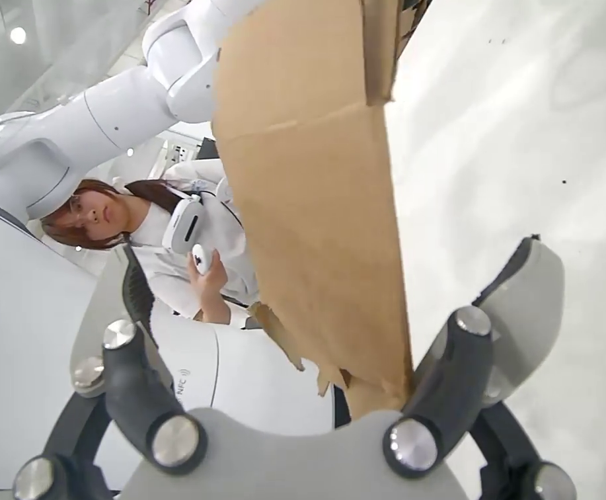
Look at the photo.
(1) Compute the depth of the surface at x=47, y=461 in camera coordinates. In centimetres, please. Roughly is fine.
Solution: 7 centimetres
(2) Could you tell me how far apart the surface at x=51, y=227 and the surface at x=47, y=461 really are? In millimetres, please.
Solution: 920 millimetres
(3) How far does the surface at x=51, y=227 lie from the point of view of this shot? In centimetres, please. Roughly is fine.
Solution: 77 centimetres
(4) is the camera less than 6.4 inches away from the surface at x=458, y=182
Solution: no
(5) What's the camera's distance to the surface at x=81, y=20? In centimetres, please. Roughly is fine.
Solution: 434 centimetres
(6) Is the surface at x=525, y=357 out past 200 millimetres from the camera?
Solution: no
